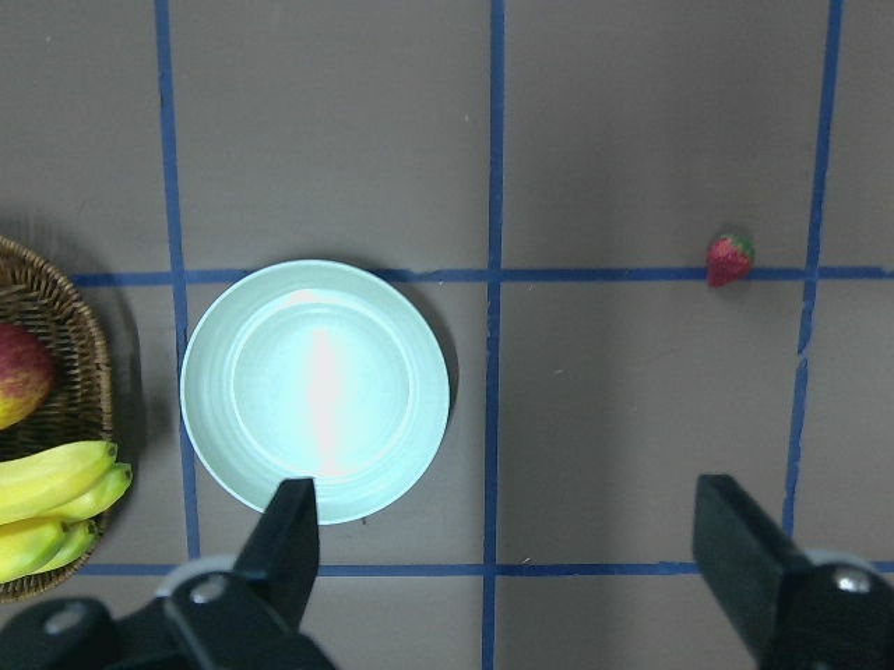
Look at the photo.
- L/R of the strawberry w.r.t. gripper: Right
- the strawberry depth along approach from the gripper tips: 0.317 meters
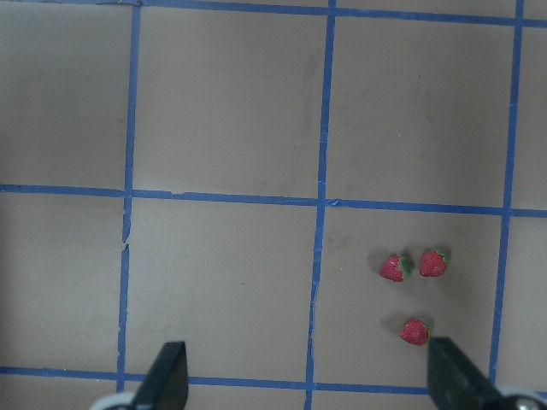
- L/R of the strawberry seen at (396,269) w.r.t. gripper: Right
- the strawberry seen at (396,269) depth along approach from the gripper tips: 0.310 meters
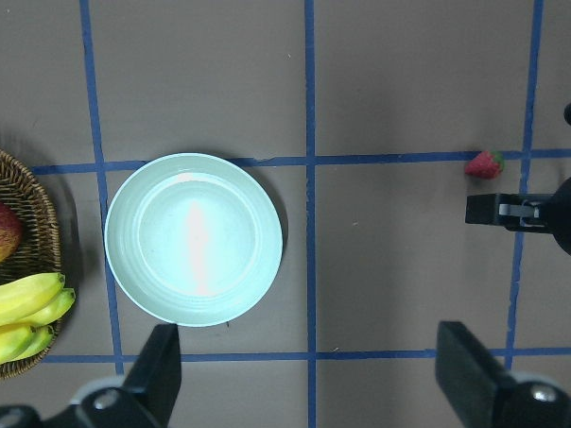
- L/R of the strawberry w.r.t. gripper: Right
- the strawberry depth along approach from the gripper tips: 0.327 meters
